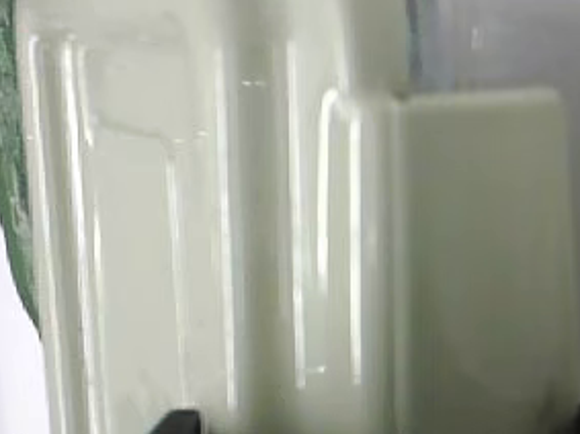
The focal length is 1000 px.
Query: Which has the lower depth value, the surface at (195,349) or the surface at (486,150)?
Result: The surface at (486,150).
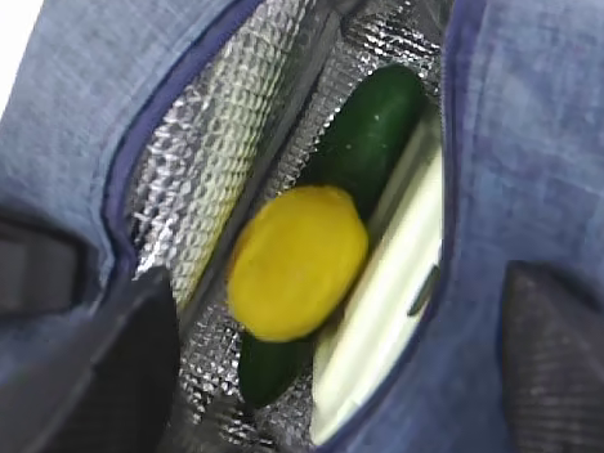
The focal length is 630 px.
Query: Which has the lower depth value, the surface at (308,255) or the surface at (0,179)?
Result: The surface at (0,179).
